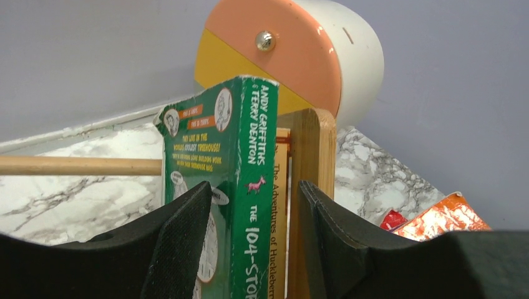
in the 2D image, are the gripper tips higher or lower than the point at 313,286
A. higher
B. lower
A
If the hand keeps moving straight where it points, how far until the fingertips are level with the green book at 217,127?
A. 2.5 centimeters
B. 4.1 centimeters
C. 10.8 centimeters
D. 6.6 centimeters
A
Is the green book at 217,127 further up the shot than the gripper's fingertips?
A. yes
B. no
A
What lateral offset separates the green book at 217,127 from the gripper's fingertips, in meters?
left by 0.020 meters
